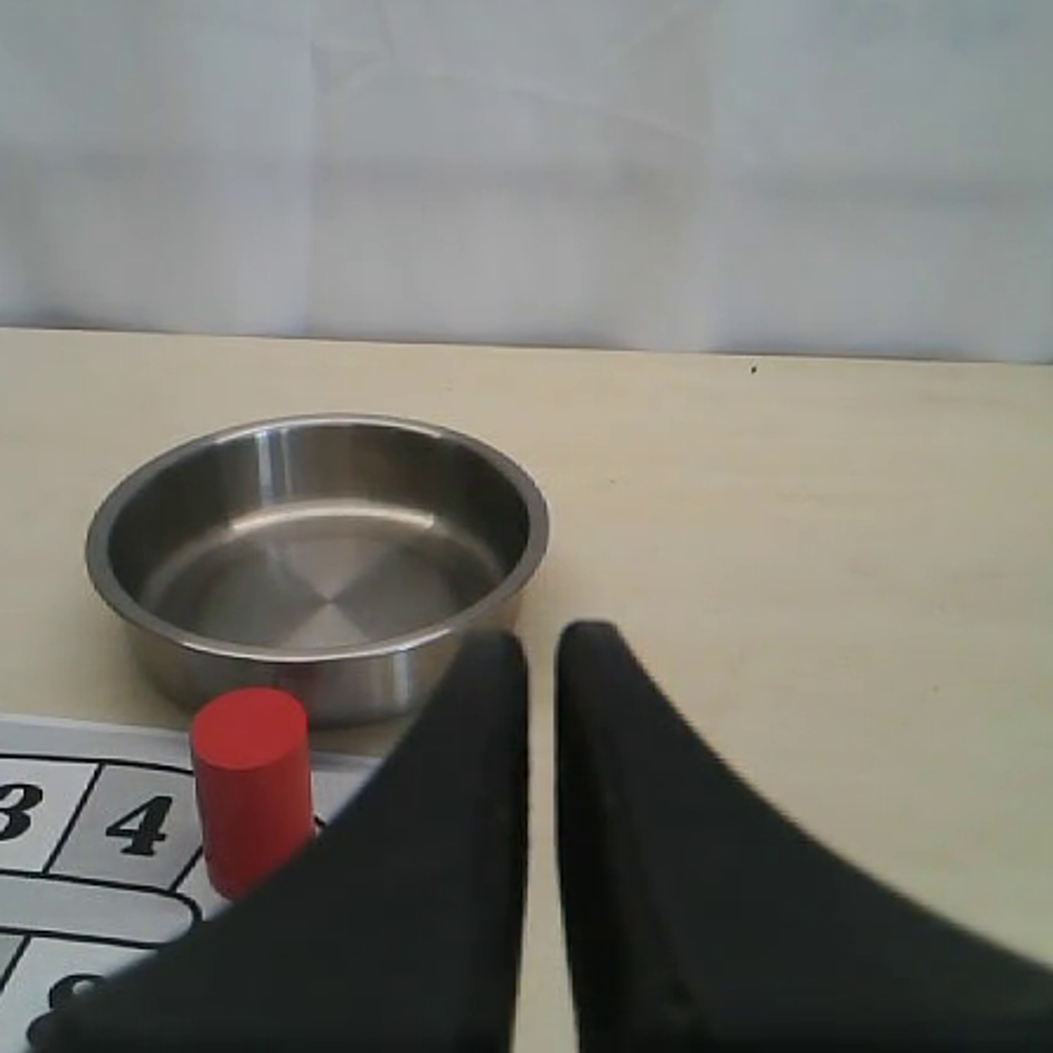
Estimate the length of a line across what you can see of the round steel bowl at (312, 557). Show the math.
Physical size ≈ 16.5 cm
Edges: (88, 570), (535, 570)
Size in the image = 535 - 88 = 447 px
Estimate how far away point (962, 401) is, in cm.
66.8
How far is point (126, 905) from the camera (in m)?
0.35
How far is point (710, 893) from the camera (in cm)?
6.7
